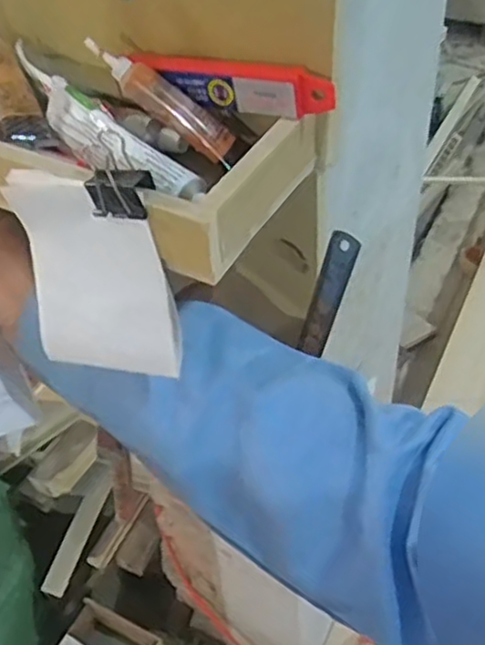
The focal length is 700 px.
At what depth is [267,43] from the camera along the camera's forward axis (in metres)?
0.353

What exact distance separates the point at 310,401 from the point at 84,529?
1020 mm

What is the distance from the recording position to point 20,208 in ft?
1.156

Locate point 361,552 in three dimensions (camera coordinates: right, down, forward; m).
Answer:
(0.066, 0.127, 0.393)

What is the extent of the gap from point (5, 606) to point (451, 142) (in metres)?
2.162

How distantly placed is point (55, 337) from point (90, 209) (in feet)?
0.280

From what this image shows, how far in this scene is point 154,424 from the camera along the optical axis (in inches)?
15.84

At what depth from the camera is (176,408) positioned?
0.399 meters

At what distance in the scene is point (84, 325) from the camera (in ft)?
1.236

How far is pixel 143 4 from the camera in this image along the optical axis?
0.377m

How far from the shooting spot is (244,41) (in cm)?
35.9

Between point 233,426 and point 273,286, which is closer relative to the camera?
point 233,426

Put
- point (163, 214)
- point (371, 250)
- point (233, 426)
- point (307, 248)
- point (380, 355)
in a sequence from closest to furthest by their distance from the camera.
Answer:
point (163, 214)
point (233, 426)
point (307, 248)
point (371, 250)
point (380, 355)

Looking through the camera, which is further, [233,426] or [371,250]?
[371,250]

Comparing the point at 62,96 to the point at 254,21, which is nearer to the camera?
the point at 254,21

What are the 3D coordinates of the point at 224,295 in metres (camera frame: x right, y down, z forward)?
(-0.013, -0.020, 0.515)

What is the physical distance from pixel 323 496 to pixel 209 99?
0.226 m

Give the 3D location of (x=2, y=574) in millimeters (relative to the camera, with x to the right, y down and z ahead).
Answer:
(-405, 424, 1198)

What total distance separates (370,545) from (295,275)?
6.89 inches

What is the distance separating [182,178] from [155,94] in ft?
0.177

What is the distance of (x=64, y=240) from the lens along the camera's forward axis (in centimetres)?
35.4

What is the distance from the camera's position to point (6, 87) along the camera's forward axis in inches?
15.63

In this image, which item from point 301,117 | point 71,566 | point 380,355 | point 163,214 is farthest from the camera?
point 71,566
